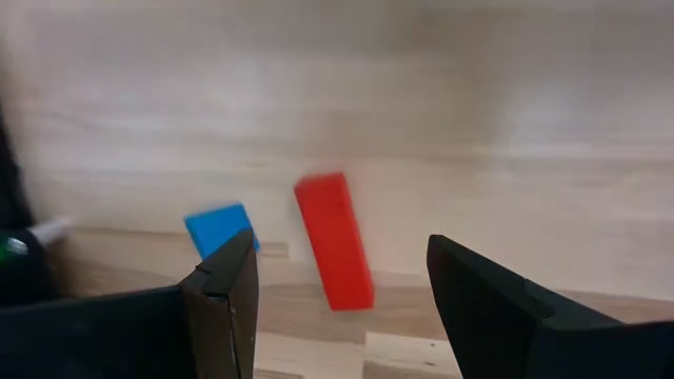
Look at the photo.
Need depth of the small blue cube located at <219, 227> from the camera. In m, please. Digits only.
0.194
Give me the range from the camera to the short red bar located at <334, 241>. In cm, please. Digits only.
18.1
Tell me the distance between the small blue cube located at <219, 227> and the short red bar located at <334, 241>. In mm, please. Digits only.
67
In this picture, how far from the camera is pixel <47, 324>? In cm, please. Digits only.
3.7
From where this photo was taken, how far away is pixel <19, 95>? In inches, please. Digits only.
7.3
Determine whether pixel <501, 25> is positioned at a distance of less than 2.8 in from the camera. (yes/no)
no
